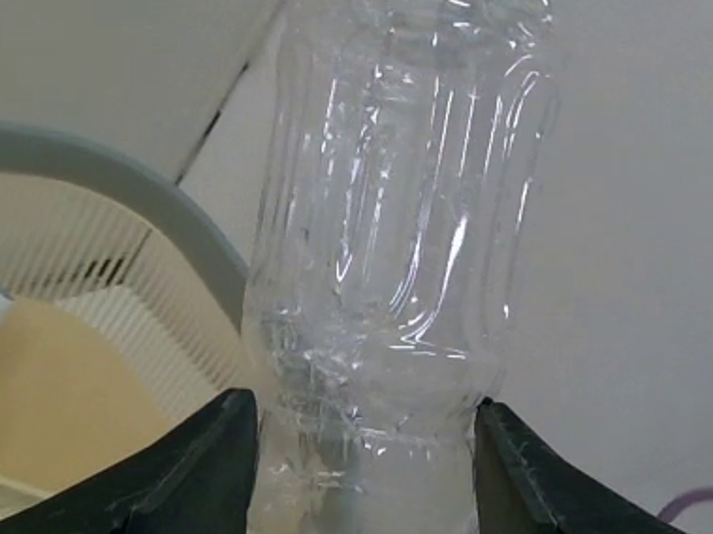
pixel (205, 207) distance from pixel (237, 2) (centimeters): 21.0
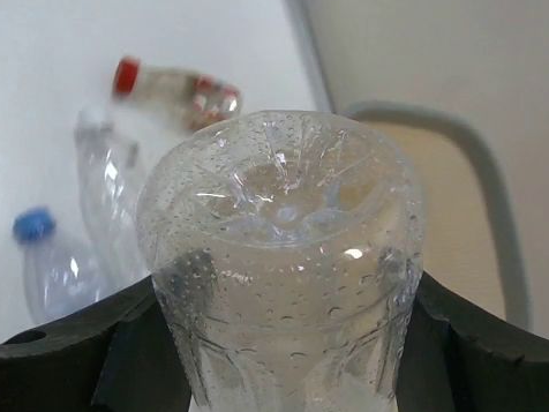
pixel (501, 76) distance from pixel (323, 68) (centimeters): 31.4
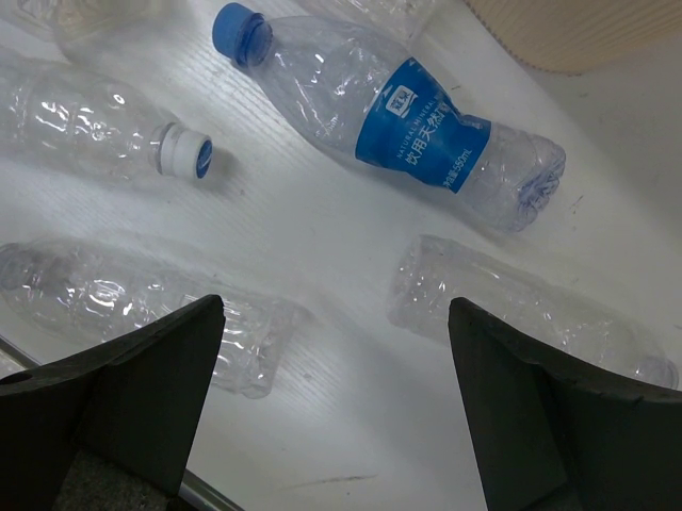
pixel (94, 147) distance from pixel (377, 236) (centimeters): 20.5
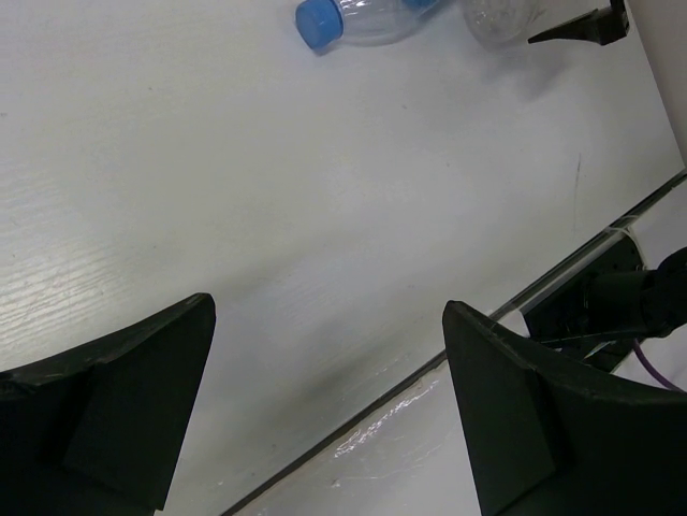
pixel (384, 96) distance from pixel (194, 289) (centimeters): 21.7
